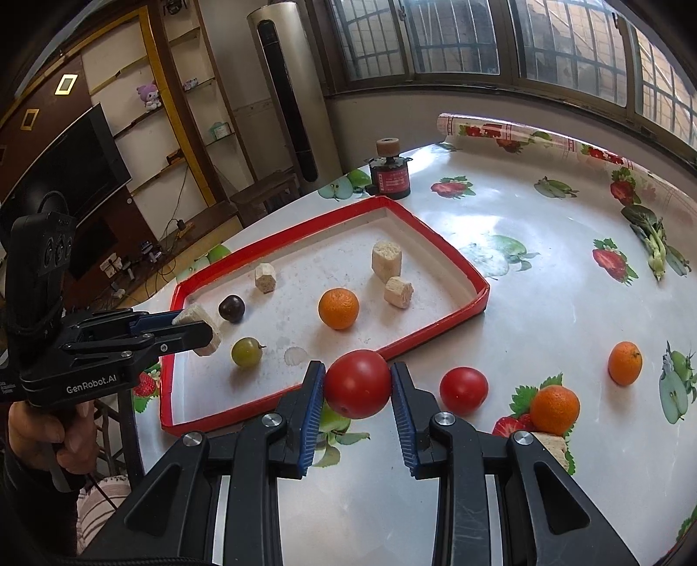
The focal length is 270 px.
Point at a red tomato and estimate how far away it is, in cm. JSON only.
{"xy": [357, 383], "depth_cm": 10.5}
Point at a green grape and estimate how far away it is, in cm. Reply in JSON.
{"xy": [246, 352], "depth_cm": 21.1}
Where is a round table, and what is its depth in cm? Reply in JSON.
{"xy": [545, 296], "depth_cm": 21.0}
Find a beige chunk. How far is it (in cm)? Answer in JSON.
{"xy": [556, 446], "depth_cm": 10.6}
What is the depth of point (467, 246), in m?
0.279
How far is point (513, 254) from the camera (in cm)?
25.6
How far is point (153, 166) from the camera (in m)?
1.356
